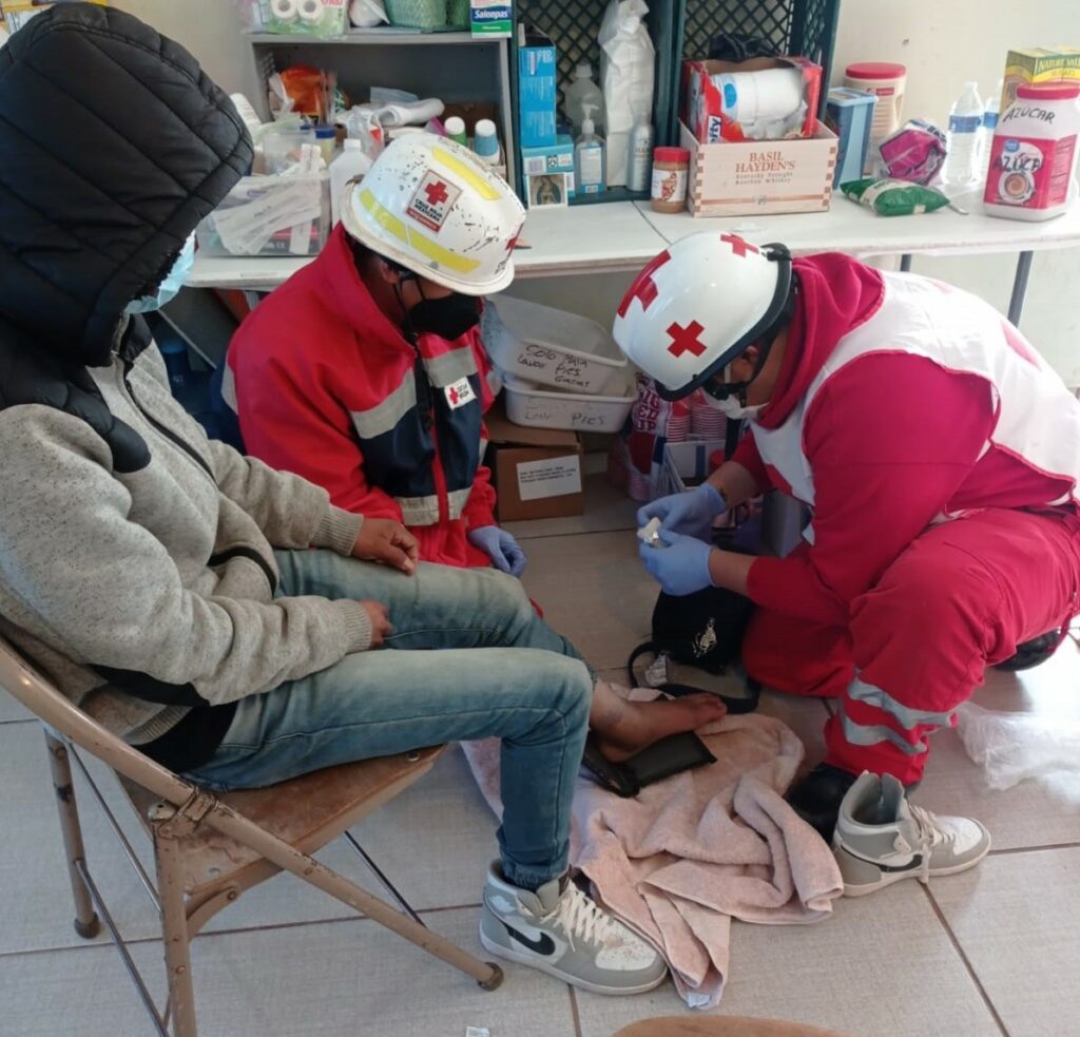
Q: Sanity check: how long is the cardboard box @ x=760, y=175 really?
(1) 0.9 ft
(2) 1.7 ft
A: 1
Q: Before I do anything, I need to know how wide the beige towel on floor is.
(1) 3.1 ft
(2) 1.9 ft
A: 2
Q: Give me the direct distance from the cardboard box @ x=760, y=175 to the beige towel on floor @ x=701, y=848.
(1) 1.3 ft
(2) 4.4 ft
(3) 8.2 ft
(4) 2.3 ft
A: 2
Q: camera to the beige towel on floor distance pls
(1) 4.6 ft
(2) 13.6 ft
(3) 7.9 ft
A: 3
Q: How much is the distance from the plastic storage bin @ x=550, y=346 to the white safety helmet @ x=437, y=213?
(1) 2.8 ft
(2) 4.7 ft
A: 1
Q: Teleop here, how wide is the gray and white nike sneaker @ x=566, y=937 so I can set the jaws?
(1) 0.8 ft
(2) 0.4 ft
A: 2
